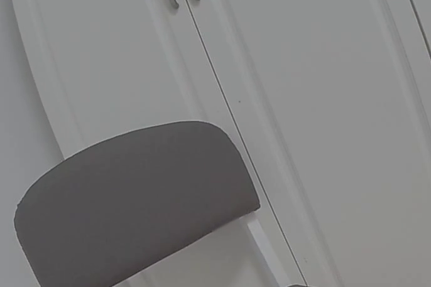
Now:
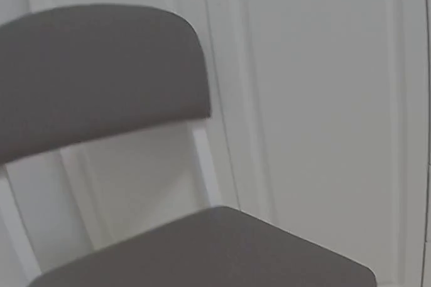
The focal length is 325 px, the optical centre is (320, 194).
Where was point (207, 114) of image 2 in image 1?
[256, 206]
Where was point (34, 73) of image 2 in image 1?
[89, 213]
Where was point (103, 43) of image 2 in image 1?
[146, 168]
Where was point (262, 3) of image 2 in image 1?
[278, 89]
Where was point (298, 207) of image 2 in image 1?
[360, 266]
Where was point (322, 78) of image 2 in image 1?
[352, 143]
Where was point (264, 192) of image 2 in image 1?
[325, 260]
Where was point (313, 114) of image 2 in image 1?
[353, 178]
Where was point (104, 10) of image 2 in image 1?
[137, 137]
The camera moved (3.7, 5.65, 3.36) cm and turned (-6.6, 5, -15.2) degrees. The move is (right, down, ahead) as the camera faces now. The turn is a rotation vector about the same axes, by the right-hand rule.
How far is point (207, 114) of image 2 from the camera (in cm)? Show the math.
Match in image 1: (256, 206)
Lens distortion: too large to triangulate
Estimated depth ≈ 54.8 cm
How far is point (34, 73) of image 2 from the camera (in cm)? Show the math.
Match in image 1: (89, 213)
Lens distortion: too large to triangulate
Estimated depth ≈ 34.2 cm
